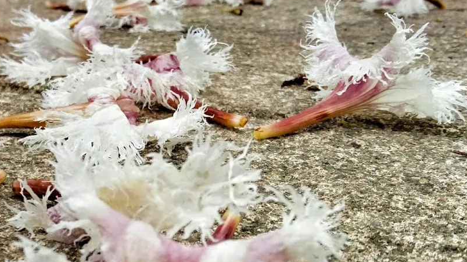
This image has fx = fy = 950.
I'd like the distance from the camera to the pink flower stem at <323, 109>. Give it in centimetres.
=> I'd estimate 23.2 centimeters.
